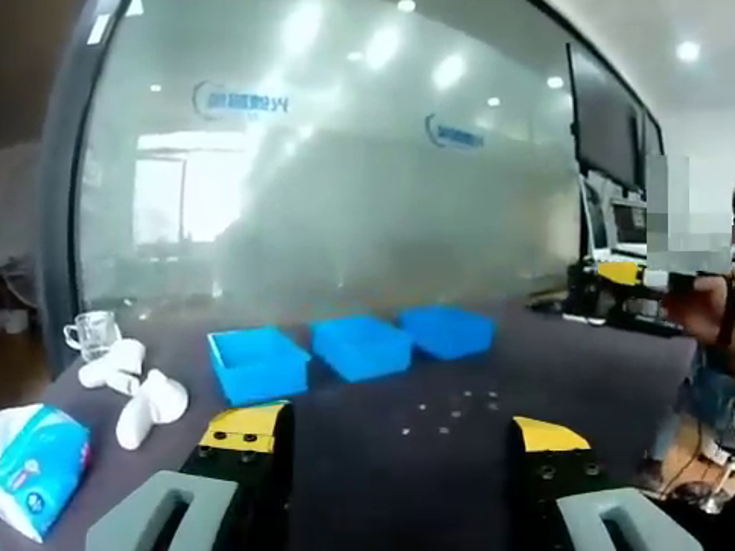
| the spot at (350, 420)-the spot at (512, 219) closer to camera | The spot at (350, 420) |
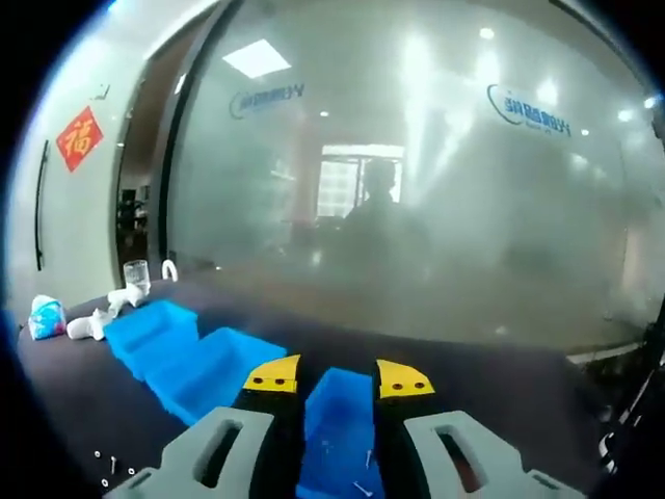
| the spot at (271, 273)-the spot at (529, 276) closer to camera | The spot at (529, 276) |
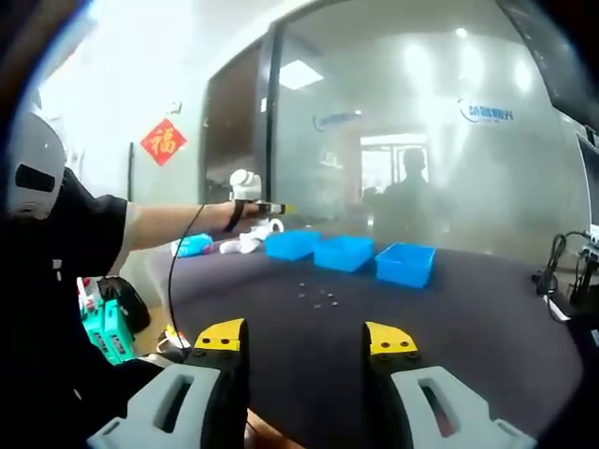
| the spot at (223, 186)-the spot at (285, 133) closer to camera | The spot at (285, 133) |
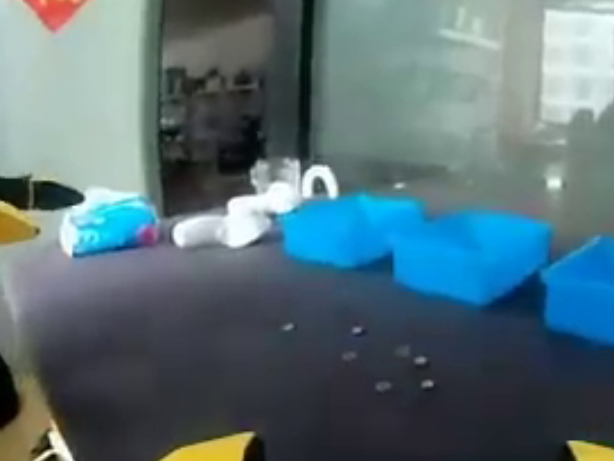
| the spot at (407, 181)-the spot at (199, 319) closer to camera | The spot at (199, 319) |
